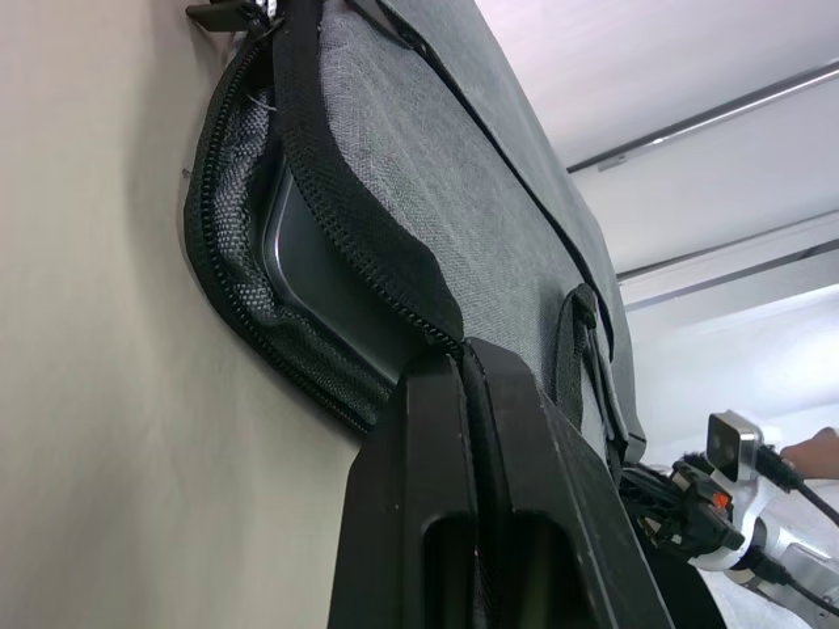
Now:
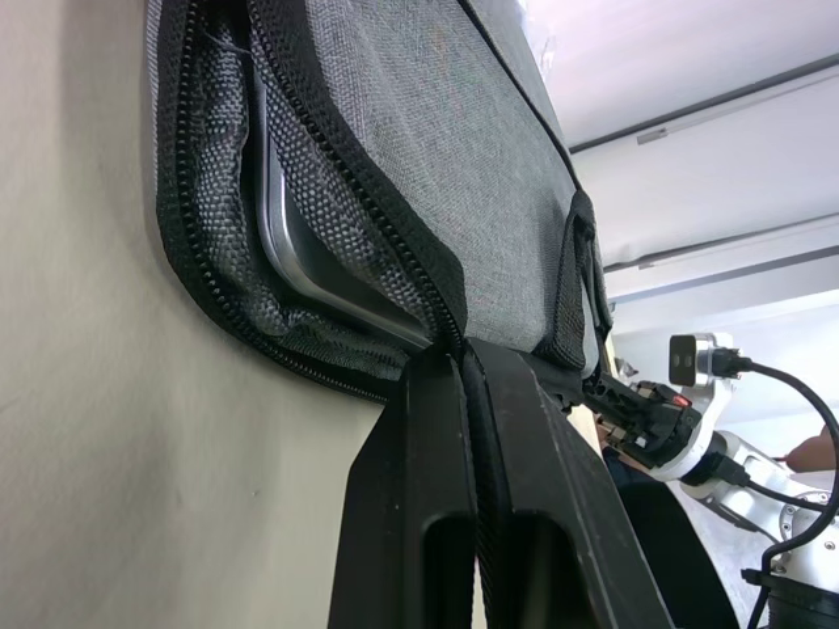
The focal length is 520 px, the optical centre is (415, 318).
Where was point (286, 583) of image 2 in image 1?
out of view
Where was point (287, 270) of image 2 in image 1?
moved
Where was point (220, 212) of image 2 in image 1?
moved
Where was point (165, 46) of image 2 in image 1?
moved
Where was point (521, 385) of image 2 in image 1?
on the gripper
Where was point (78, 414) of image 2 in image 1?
out of view
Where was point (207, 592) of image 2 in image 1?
out of view
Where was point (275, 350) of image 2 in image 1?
on the gripper
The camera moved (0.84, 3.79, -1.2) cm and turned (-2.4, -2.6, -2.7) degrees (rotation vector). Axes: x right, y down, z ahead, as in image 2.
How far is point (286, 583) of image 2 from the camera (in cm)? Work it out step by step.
Match in image 1: out of view, so can't triangulate
Estimated depth ≈ 10.6 cm
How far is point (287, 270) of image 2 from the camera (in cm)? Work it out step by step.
Match in image 1: it moved, so can't triangulate
Estimated depth ≈ 9.8 cm
